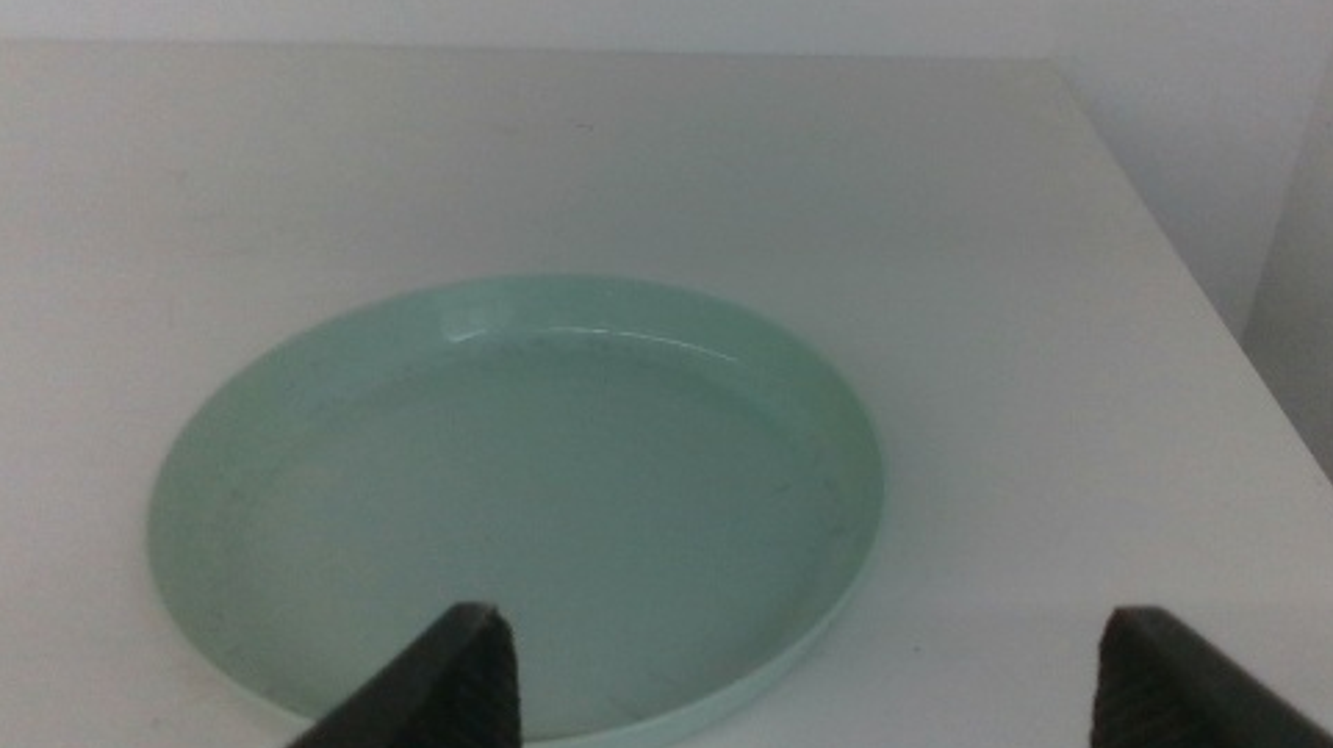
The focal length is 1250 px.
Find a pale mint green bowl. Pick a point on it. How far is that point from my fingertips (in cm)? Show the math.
Where the fingertips would meet: pixel (807, 698), depth ~ 11.9 cm
Pale mint green bowl: pixel (561, 447), depth ~ 36.1 cm
Forward = object depth - fingertip depth = 36.1 - 11.9 = 24.2 cm
Right of the fingertips ~ -5.6 cm
Down from the fingertips ~ -0.7 cm
Distance = sqrt(forward**2 + right**2 + down**2) = sqrt(24.2**2 + (-5.6)**2 + (-0.7)**2) = 24.8 cm
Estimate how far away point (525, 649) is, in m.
0.297
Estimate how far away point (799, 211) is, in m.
0.488
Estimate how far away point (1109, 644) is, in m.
0.113
